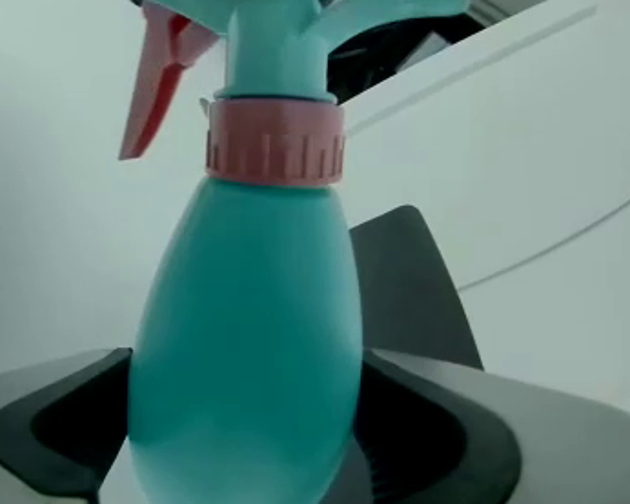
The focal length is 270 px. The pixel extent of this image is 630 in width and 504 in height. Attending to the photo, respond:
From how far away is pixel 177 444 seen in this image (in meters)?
0.068

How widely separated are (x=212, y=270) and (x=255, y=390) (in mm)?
34

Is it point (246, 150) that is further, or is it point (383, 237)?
point (383, 237)

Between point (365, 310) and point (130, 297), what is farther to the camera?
point (365, 310)

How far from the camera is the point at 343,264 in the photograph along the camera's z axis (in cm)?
7.9

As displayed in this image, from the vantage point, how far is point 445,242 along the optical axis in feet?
1.812

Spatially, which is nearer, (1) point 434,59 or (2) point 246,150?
(2) point 246,150

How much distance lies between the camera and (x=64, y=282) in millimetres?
153

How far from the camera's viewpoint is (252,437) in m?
0.069

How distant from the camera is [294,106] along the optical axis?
0.063m

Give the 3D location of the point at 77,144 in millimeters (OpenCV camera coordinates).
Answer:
(-227, -101, 186)

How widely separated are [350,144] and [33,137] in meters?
0.676

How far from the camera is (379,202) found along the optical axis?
0.629 meters

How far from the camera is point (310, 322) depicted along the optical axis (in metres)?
0.072

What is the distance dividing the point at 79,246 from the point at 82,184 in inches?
2.50

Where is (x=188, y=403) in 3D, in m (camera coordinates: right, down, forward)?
(-0.032, 0.043, 0.067)

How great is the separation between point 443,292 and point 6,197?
16.11 inches

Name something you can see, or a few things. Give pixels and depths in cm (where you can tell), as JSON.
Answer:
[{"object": "pink collar", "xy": [277, 139], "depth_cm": 6.5}, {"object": "red trigger", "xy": [148, 97]}]
